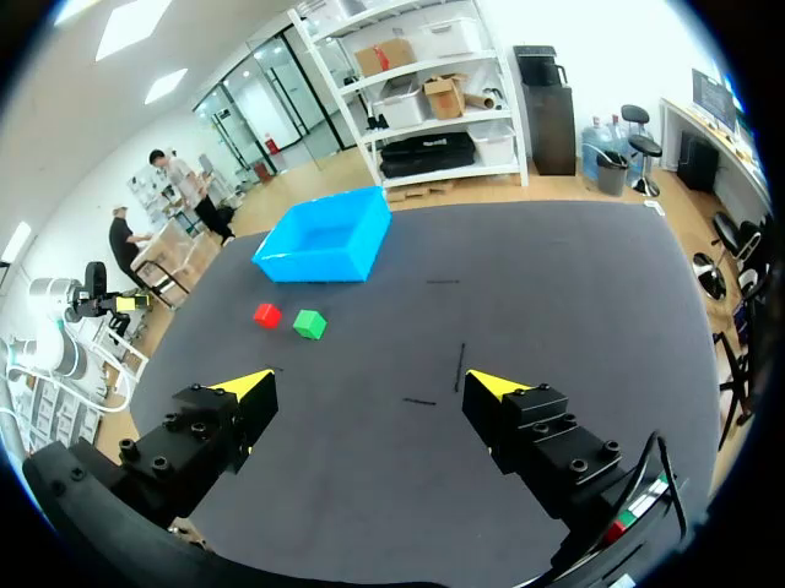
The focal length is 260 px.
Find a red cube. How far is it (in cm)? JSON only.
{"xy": [268, 315], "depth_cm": 40.2}
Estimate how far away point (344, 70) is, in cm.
225.2
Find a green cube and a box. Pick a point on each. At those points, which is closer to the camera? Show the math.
Green cube: at (309, 325), depth: about 34.6 cm
Box: at (312, 262), depth: about 39.8 cm
Comparison: 34.6 < 39.8
Answer: green cube
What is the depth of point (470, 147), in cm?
155.7
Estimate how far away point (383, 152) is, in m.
1.817
